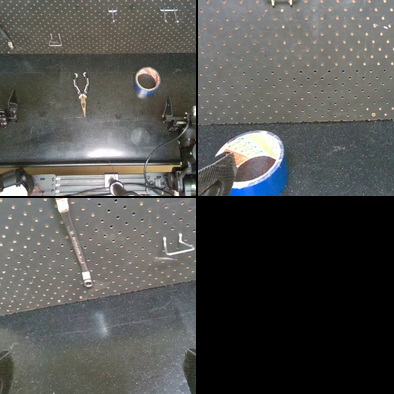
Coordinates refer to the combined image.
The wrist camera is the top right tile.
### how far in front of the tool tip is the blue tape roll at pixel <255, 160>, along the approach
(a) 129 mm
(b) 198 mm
a

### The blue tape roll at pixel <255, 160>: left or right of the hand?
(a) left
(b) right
a

